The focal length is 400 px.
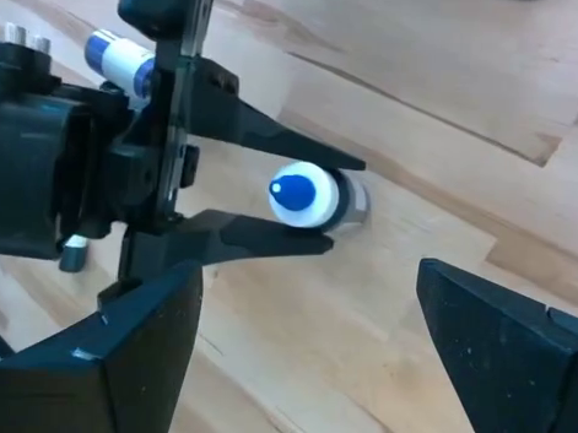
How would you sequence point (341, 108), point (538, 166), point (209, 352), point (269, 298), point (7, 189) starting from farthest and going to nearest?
point (209, 352) → point (269, 298) → point (341, 108) → point (538, 166) → point (7, 189)

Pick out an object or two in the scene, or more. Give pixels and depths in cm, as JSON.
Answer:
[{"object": "bottle", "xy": [303, 195], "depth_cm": 16.8}]

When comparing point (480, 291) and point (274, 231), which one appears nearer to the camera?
point (480, 291)

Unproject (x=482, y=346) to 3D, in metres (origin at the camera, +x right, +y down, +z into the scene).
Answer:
(0.040, 0.027, 0.083)

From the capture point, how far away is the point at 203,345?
304mm

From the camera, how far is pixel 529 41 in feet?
0.706

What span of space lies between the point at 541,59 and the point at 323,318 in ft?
0.639

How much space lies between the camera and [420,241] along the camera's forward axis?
0.787ft

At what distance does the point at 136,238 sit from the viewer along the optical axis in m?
0.166

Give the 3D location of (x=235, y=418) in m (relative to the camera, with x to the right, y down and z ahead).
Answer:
(-0.040, 0.149, 0.293)

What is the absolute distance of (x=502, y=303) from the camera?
3.14 inches

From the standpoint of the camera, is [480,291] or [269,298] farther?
[269,298]

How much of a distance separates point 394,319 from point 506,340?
176mm

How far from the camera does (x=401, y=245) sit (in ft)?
0.801

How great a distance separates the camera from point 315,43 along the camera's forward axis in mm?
262

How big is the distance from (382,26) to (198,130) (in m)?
0.154

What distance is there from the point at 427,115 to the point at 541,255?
99mm

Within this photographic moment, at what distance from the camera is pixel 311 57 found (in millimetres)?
264
